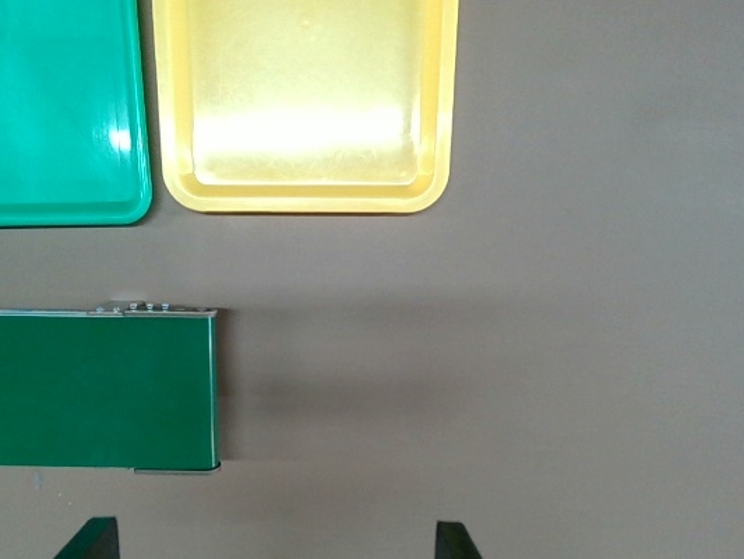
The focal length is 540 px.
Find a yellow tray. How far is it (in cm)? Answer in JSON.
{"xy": [303, 105], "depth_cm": 50.9}
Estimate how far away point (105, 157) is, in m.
0.519
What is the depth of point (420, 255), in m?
0.540
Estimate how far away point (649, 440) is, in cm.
58.6
